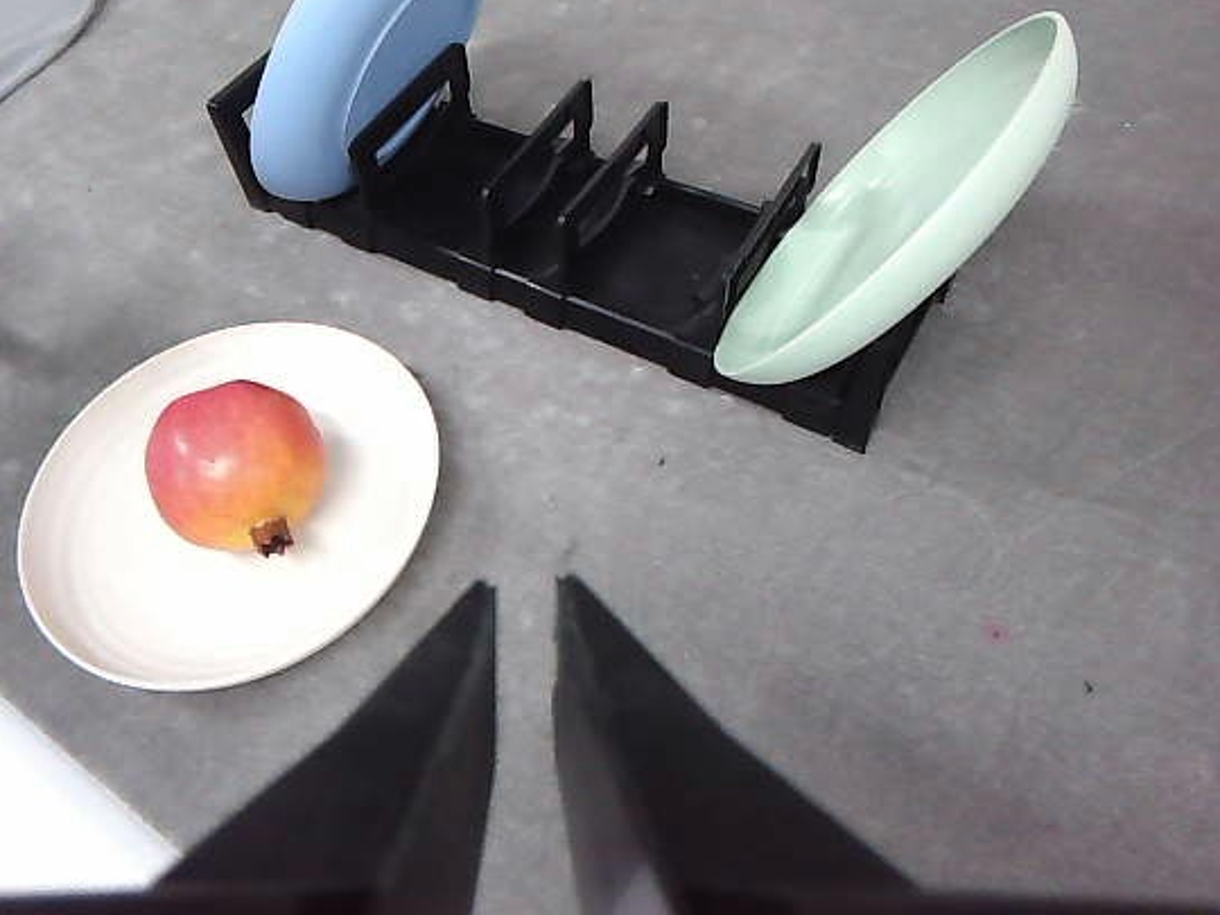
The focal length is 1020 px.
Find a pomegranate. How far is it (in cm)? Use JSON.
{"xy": [236, 450], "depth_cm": 45.7}
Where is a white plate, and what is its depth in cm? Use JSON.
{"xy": [145, 608], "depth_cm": 47.4}
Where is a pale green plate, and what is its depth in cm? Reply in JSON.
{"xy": [898, 254], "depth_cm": 36.2}
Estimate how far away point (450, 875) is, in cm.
8.8
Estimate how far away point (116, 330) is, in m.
0.597
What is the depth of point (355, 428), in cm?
52.5
